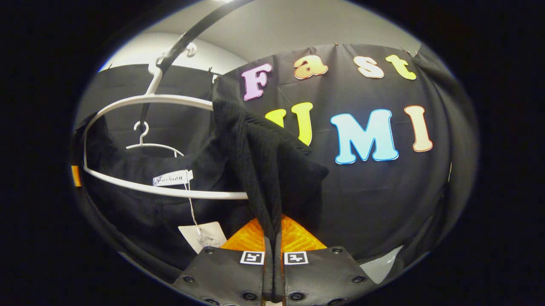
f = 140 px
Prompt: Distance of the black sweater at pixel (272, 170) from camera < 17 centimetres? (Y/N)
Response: Y

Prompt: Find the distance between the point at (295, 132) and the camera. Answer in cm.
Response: approx. 76.2 centimetres

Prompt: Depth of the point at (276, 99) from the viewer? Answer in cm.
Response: approx. 81.3 centimetres

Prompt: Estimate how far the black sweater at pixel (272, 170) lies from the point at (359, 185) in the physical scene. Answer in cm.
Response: approx. 67.3 centimetres

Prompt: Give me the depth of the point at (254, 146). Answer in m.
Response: approx. 0.114 metres

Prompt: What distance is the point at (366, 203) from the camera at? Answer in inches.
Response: approx. 22.3 inches

